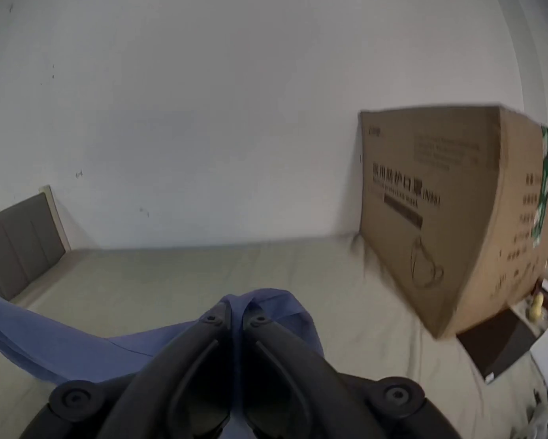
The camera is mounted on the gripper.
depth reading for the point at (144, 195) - 830 millimetres
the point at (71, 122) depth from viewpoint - 665 millimetres
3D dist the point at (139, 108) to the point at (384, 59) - 995 millimetres
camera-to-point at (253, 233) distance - 925 millimetres
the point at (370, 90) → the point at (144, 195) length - 1016 millimetres
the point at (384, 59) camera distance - 686 millimetres
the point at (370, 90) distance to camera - 739 millimetres
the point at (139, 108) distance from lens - 697 millimetres
